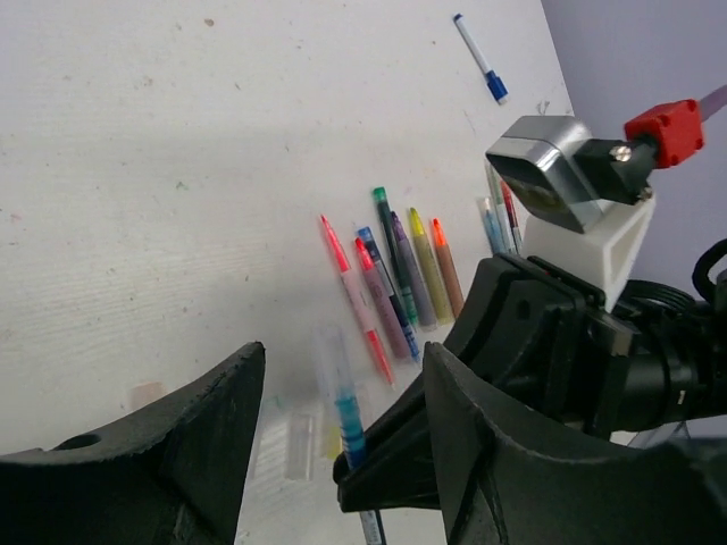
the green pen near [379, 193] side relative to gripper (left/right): Right
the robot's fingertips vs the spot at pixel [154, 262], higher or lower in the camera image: Lower
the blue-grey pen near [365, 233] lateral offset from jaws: 5 mm right
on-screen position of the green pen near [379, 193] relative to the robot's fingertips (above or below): Above
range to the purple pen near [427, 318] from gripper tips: 229 mm
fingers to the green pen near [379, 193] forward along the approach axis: 212 mm
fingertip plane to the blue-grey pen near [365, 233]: 176 mm
